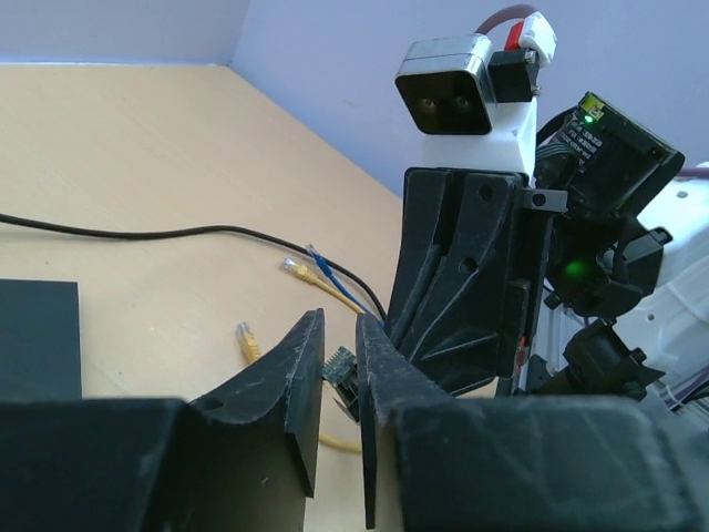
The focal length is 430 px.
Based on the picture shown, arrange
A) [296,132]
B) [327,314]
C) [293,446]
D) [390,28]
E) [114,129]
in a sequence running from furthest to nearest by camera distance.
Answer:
[296,132] > [390,28] > [114,129] > [327,314] > [293,446]

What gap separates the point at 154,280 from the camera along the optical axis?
1.286 feet

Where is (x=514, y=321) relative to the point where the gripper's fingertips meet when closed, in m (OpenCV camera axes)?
(0.082, 0.008, 0.060)

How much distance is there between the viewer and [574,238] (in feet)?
0.946

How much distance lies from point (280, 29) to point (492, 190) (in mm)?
753

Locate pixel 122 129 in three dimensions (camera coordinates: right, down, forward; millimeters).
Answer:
(-288, -175, 526)

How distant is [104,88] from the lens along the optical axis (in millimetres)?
572

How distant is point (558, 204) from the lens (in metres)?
0.195

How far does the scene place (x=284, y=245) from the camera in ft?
1.720

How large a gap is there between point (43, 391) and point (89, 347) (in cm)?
6.1

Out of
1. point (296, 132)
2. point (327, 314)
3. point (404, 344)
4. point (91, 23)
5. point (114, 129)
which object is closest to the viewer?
point (404, 344)

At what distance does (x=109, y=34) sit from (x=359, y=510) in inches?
26.68

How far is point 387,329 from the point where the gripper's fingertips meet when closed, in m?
0.048

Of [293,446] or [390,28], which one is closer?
[293,446]

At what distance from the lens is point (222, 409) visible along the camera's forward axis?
0.226 ft

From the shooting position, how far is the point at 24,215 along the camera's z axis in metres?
0.369

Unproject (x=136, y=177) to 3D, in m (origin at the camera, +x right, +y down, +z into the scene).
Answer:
(-0.245, -0.105, 0.477)

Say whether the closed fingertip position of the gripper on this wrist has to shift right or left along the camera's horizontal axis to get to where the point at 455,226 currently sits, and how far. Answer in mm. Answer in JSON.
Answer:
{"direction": "right", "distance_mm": 51}

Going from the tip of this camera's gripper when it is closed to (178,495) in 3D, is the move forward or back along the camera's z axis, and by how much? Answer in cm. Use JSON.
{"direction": "back", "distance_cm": 11.3}

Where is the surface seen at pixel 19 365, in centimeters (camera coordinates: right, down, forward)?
(-20.9, 5.7, 26.5)

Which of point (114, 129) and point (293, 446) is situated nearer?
point (293, 446)

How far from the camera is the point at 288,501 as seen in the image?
7.1 centimetres

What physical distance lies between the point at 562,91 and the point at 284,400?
2.434ft

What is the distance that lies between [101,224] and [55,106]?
0.199 meters

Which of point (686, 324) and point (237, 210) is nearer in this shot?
point (686, 324)

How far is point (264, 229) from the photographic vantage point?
529 mm

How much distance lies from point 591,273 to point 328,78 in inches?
25.79
